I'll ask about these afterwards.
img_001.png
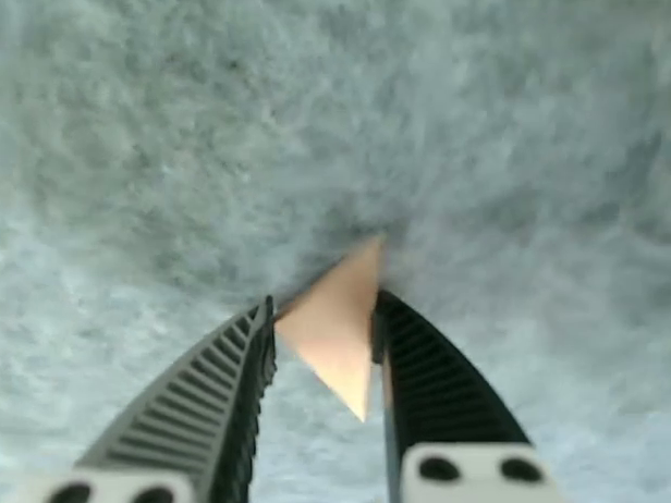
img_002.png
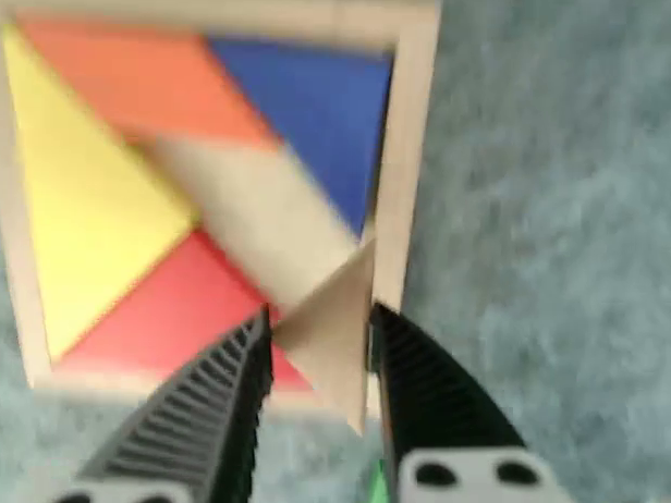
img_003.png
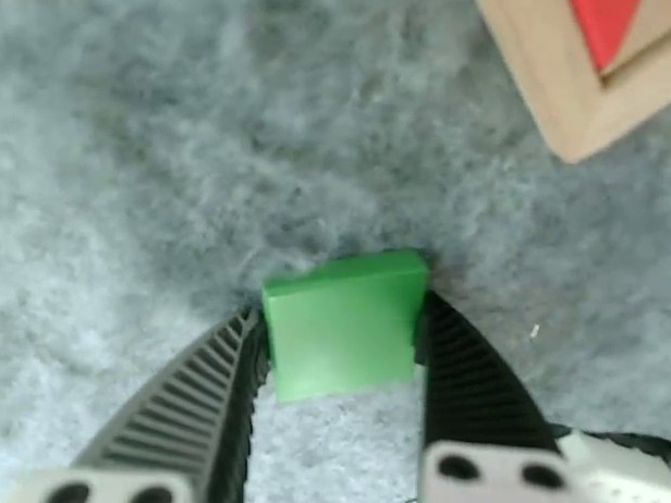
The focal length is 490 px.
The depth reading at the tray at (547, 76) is 8.5 centimetres.
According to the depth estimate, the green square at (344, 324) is 11.4 centimetres from the camera.
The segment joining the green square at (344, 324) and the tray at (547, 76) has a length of 6.5 centimetres.
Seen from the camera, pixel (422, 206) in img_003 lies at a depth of 10.6 centimetres.
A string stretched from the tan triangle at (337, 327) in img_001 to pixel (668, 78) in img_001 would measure 8.9 centimetres.
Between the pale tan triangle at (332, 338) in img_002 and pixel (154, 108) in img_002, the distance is 7.8 centimetres.
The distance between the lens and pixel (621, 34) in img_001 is 9.8 centimetres.
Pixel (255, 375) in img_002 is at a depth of 10.5 centimetres.
